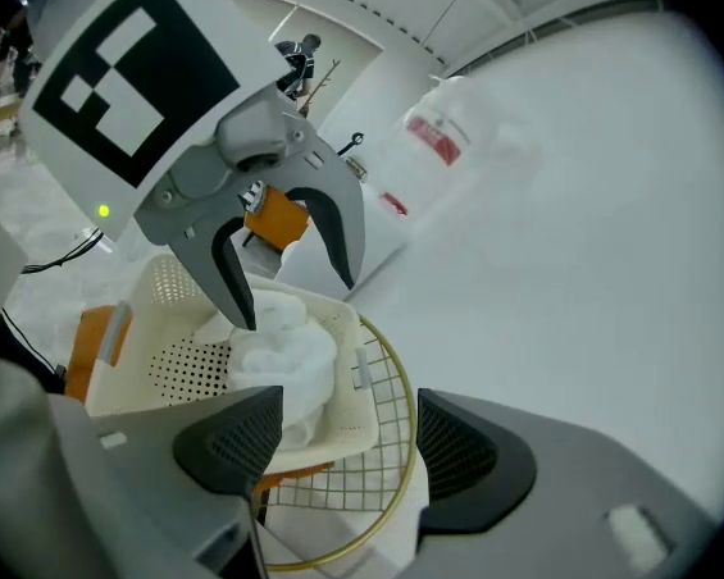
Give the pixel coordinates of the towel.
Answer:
(282,342)

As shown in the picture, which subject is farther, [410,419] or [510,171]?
[510,171]

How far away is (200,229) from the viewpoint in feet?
0.314

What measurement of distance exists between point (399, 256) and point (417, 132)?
36.0 cm

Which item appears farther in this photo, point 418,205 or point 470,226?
point 418,205

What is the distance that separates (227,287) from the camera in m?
0.116

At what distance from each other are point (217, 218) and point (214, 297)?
0.055 metres

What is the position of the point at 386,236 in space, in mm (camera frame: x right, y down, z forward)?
(72, -155, 552)

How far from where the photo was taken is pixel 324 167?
11.1cm

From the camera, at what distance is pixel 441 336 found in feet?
1.113

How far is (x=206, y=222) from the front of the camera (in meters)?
0.095

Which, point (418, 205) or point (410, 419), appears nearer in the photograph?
point (410, 419)

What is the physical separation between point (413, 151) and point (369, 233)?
0.261m

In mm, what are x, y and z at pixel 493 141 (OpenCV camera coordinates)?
(369, -408, 402)

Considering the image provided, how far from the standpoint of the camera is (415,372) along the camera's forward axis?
0.340m

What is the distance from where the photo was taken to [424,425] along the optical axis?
6.2cm

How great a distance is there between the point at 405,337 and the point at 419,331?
37 mm

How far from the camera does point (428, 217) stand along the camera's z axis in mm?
569
